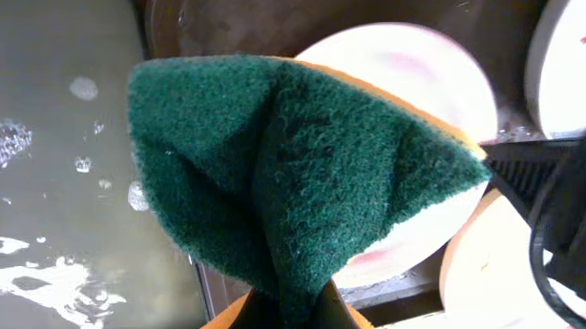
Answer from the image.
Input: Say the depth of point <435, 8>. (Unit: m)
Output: Estimated at 0.192 m.
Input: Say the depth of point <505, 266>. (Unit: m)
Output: Estimated at 0.292 m.
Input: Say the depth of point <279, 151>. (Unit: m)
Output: Estimated at 0.074 m.
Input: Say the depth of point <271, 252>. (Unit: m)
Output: Estimated at 0.079 m.
